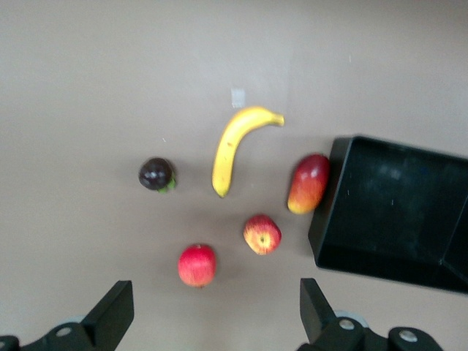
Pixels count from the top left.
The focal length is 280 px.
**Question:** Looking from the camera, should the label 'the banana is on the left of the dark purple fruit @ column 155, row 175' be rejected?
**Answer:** Yes.

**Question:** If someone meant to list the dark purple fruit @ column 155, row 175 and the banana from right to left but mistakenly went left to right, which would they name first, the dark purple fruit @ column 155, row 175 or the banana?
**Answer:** The dark purple fruit.

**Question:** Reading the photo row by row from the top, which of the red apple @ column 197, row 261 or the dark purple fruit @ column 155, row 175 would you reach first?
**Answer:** The dark purple fruit.

